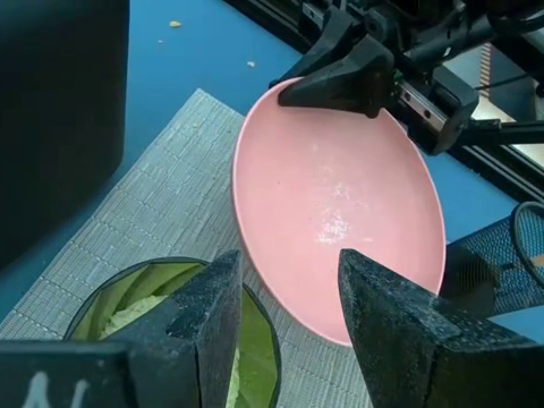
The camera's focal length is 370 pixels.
[request] What's the camera depth reading for the point at (0, 64)? I need it in mm.
[reply] 126 millimetres
[request] what depth is the point at (508, 150) at
I need it in mm.
[reply] 521 millimetres
[request] the point at (70, 232) further than 510 millimetres from cam
Write 1 for yes and 0 for no.
[reply] 0
[request] How far is the point at (88, 134) from where the picture was taken? I need it in mm.
[reply] 202 millimetres
[request] Could you estimate how far the point at (413, 180) is from the camera? I need it in mm.
[reply] 276 millimetres
[request] Distance between the point at (0, 64) and the point at (270, 181) please
I need it in mm.
[reply] 151 millimetres
